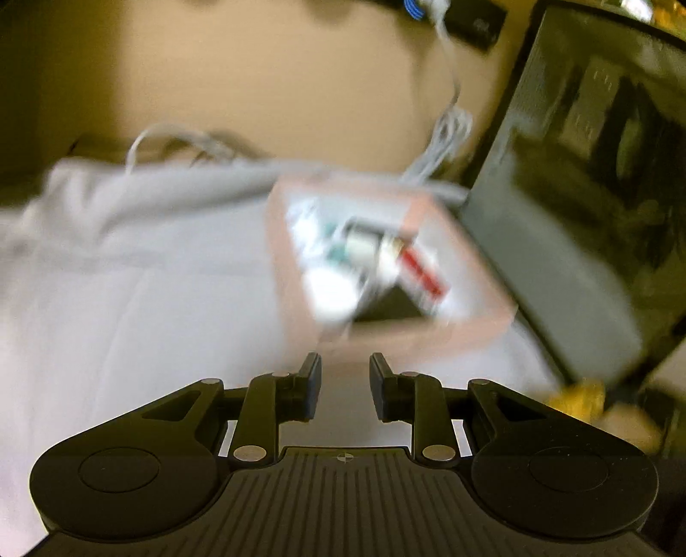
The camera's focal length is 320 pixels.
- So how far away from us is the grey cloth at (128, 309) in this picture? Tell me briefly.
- Roughly 235 mm.
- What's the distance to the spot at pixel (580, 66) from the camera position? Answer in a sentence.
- The camera is 237 mm from the spot at pixel (580, 66).
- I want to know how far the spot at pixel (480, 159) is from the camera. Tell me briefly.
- Roughly 416 mm from the viewpoint.
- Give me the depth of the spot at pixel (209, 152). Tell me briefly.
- Looks like 370 mm.
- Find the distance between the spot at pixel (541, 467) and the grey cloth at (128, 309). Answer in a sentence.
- It's about 296 mm.
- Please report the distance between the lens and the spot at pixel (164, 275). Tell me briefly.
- Approximately 275 mm.
